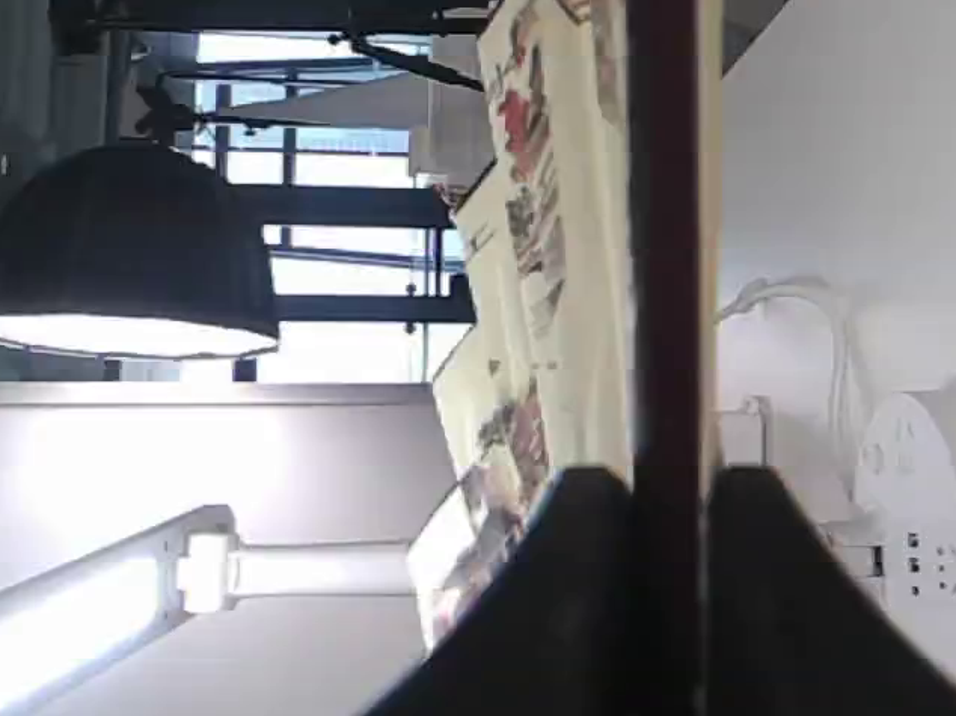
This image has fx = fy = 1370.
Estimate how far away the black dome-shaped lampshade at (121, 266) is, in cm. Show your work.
Actual span ≈ 54.0 cm
Edges: (118, 356), (126, 142)
Apparent span = √((126 − 118)² + (356 − 142)²) = 214 px
Depth = focal length × actual span / apparent span = 1370 × 54.0 / 214 = 345.7 cm
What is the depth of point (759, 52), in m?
0.992
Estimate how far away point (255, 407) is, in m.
3.657
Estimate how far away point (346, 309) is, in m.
5.355
